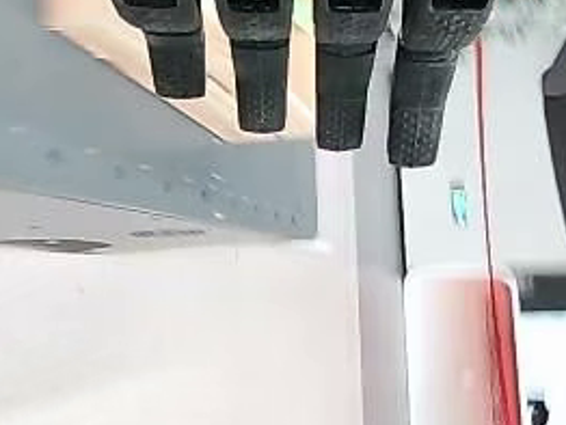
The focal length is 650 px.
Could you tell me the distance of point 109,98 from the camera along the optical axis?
1.832 ft

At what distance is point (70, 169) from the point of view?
0.51 metres

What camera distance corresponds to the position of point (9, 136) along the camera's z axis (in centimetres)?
45.3

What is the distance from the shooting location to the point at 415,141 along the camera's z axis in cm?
17.1

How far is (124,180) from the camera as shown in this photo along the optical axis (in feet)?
1.90

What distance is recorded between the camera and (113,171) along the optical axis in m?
0.56

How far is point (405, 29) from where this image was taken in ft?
0.45

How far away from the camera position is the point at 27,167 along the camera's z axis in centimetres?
46.7

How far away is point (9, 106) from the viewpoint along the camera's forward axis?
1.486 feet
